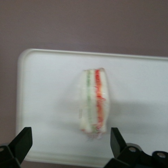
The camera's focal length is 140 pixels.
What's the 3D distance the sandwich seen at (93,103) to the tray seen at (50,88)?
10.6 centimetres
How far is the sandwich seen at (93,103) from me, looking through this camera?
29.2 centimetres
What's the camera's distance to the tray seen at (50,88)?
31.4 centimetres
What's the depth to pixel (68,79)?
31.1 centimetres
How far is pixel (91,79) from me, looking through this camera?
30.2 centimetres
